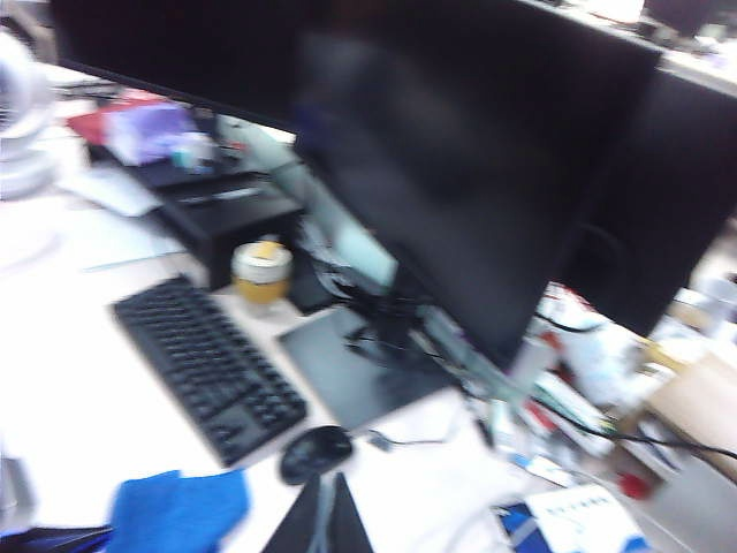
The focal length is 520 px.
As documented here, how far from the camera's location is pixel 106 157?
41.50 inches

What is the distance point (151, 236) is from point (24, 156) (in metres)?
0.353

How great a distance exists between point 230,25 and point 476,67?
55.1 cm

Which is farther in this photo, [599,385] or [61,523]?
[599,385]

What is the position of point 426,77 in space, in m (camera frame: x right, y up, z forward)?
(0.054, 0.207, 0.551)

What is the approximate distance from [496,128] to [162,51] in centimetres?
72.9

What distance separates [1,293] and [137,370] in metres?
0.294

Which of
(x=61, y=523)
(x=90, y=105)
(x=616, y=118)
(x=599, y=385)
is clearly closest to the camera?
(x=616, y=118)

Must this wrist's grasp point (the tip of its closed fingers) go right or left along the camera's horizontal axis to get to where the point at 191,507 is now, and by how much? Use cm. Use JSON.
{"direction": "left", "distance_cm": 21.0}

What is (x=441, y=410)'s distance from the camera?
82.1cm

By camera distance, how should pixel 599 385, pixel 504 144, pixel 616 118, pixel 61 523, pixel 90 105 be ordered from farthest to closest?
pixel 90 105 → pixel 599 385 → pixel 61 523 → pixel 504 144 → pixel 616 118

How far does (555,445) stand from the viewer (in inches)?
31.01

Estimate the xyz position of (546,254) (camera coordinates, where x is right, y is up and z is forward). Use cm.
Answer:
(15.2, 1.8, 46.6)

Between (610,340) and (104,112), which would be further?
(104,112)

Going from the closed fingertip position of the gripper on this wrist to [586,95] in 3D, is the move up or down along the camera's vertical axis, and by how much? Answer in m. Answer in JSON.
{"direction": "up", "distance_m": 0.175}

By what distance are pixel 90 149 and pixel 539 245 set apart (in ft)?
3.299

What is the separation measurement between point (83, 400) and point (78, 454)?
3.47 inches

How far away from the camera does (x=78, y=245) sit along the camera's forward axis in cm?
98.1

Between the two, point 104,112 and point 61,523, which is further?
point 104,112

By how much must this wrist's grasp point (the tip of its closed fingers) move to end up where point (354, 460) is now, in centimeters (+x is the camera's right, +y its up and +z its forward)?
(-2.0, -21.9, 63.0)

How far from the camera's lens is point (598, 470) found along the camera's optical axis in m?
0.764

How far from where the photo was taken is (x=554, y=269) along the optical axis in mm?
462

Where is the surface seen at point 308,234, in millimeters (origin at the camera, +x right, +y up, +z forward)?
(-141, 85, 1096)

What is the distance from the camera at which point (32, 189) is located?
109.7cm

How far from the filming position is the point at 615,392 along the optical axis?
81.1cm

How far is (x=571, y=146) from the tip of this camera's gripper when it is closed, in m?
0.392

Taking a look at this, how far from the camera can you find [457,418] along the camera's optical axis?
81.4cm
